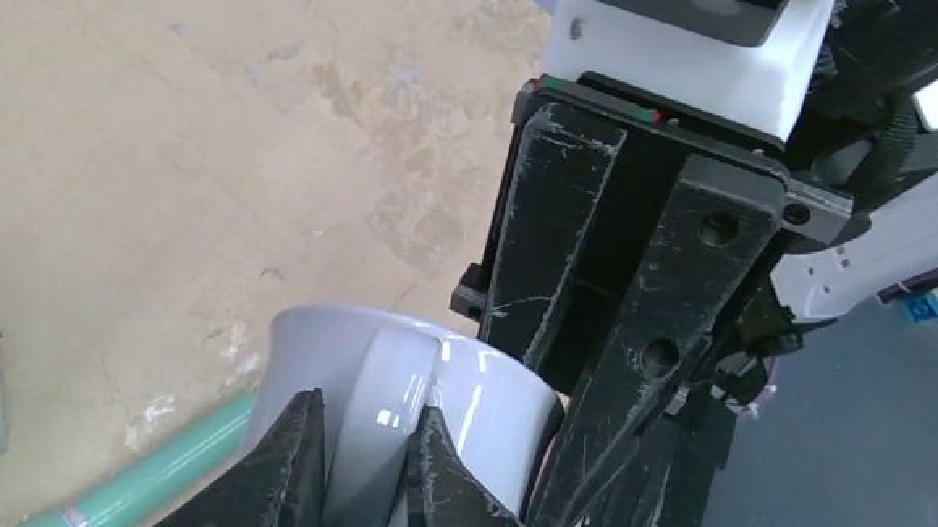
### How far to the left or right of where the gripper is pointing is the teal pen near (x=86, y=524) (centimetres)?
left by 18.0 cm

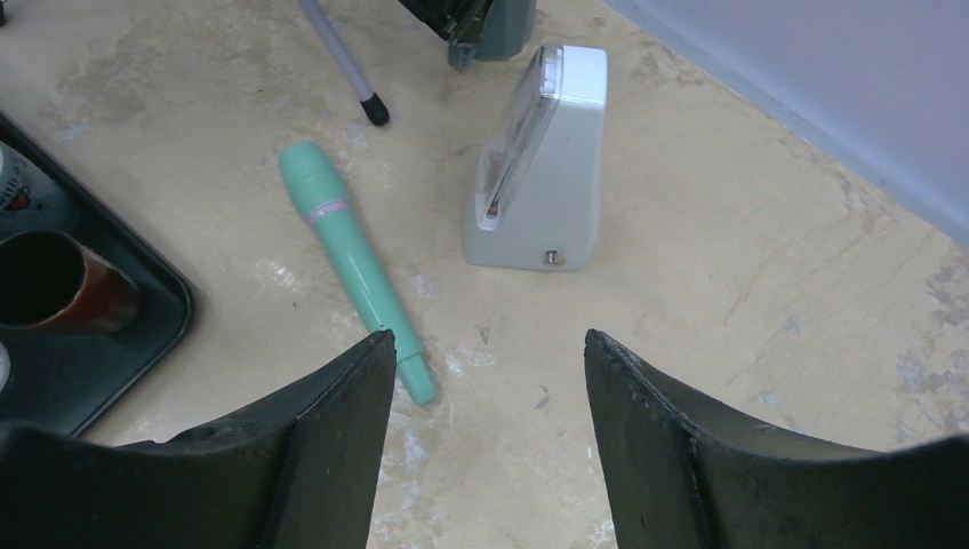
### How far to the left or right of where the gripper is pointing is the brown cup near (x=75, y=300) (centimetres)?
left by 26.7 cm

